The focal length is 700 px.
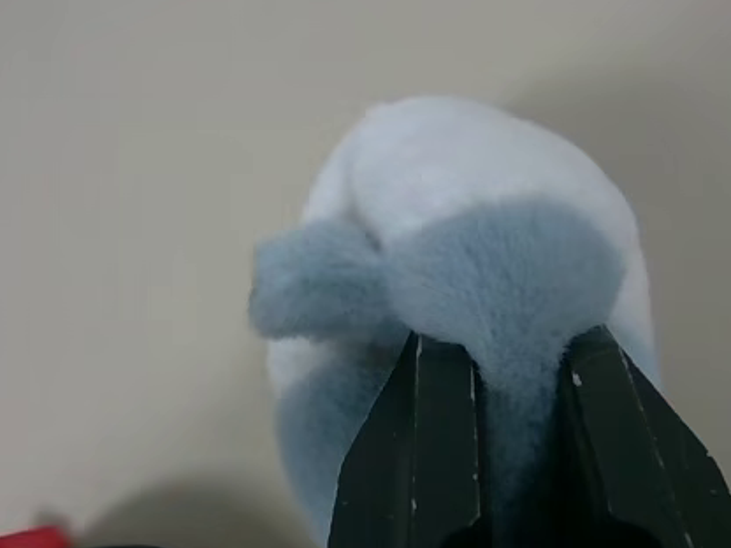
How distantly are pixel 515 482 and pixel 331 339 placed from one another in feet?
0.097

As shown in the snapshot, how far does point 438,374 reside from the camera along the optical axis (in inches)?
2.71

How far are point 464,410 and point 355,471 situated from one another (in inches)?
0.46

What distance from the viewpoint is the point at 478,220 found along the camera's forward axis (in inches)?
3.02

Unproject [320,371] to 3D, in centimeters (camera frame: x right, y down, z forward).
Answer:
(-0.6, 1.3, 9.2)

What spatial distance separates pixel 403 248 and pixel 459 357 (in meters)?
0.015

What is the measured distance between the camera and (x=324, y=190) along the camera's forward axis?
0.108 meters

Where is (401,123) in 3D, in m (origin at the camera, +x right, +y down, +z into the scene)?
(0.005, -0.022, 0.101)

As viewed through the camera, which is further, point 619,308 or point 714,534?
point 619,308

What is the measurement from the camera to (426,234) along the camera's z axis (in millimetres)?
78

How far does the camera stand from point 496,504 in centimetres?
7.1

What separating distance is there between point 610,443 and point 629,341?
23 millimetres

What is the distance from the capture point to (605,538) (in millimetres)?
60

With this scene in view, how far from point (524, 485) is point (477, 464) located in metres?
0.013

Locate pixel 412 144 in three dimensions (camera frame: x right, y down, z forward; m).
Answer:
(0.006, -0.018, 0.094)

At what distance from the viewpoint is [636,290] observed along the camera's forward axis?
0.087 meters

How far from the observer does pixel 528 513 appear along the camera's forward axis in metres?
0.072

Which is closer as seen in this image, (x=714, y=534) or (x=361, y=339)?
(x=714, y=534)

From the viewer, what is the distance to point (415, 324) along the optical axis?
76mm

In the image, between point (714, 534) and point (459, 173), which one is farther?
point (459, 173)

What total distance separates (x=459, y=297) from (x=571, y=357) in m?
0.013
